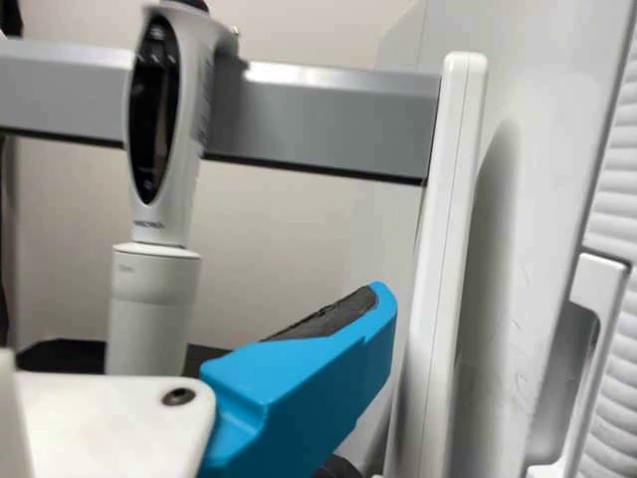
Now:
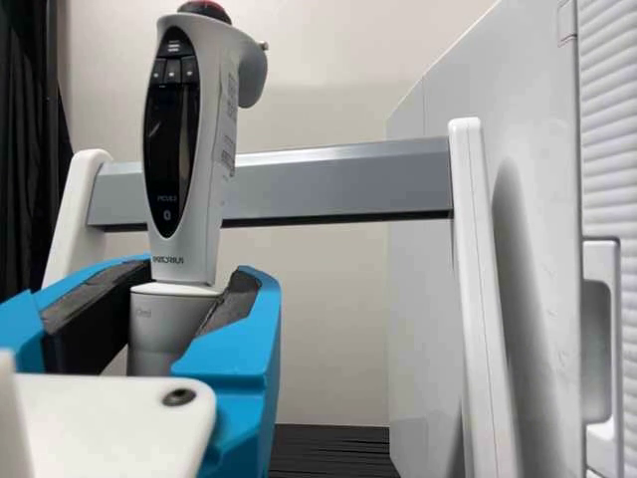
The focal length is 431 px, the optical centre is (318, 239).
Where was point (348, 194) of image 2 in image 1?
[300, 136]
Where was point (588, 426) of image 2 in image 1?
[531, 467]
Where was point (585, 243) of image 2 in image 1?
[584, 255]
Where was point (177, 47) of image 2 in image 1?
moved
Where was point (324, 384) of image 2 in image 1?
[277, 315]
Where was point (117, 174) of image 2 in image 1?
[5, 59]
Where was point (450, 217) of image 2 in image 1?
[422, 186]
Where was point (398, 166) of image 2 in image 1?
[370, 109]
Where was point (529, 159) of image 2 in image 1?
[536, 126]
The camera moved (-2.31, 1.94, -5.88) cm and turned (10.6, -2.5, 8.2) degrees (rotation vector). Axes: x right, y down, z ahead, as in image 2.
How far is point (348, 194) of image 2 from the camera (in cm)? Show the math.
Match in image 1: (300, 136)
Lens distortion: small
Corrected for the turn = (300, 136) rotated by (-10.6, 2.5, -8.2) degrees = (311, 220)
Parallax in x = 311 - 348 = -37 px
Pixels from centre = 311 - 318 = -7 px
Depth = (focal length × move right - pixels from centre × move ahead) / parallax = (431 × (-2.31) - (-7) × (-5.88)) / (-37) = (-995.61 - 41.16) / (-37) = -1036.77 / (-37) = 28.0 cm
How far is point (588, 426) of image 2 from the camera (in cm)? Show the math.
Match in image 1: (531, 467)
Lens distortion: small
Corrected for the turn = (531, 467) rotated by (-10.6, 2.5, -8.2) degrees = (625, 548)
Parallax in y = 548 - 426 = 122 px
Pixels from centre = 548 - 239 = 309 px
Depth = (focal length × move down - pixels from centre × move ahead) / parallax = (431 × 1.94 - 309 × (-5.88)) / 122 = (836.14 - (-1816.92)) / 122 = 2653.06 / 122 = 21.7 cm
